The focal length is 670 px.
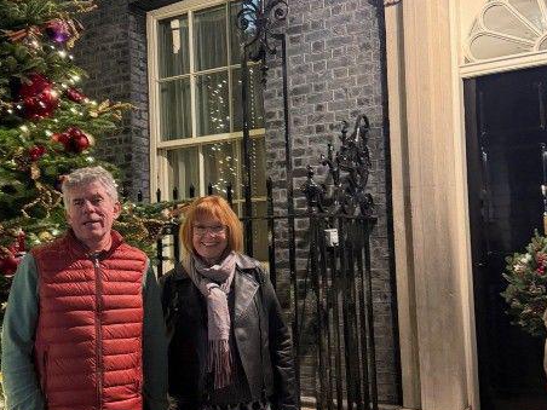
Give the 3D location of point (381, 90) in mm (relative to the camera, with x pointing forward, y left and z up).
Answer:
(3266, -529, 563)

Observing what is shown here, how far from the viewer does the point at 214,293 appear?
203 cm

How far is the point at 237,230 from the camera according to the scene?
211 centimetres

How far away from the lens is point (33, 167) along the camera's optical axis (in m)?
2.16

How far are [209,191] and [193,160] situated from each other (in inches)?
16.6

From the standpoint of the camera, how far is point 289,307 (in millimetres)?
3480

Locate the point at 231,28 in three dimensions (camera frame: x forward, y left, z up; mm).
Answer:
(3965, 248, 1053)

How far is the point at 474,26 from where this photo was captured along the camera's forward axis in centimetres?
328

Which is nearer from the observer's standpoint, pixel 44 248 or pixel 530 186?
pixel 44 248

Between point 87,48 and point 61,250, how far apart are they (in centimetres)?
305

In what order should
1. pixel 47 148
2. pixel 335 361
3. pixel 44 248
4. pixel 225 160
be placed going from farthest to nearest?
pixel 225 160
pixel 335 361
pixel 47 148
pixel 44 248

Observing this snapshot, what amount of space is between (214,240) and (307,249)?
144cm

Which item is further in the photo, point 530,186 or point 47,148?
point 530,186

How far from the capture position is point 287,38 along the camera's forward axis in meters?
3.53

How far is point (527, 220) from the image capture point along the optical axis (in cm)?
313

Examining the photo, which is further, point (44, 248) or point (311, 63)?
point (311, 63)

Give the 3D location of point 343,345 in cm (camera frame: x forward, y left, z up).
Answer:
(335, -34, -69)

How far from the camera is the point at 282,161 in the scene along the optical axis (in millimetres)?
3579

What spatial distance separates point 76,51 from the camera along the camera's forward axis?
4.49 meters

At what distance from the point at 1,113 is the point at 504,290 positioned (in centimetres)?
233

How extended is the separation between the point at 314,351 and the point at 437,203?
0.95 meters

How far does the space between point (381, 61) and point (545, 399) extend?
1759mm

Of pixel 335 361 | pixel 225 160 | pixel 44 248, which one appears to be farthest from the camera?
pixel 225 160
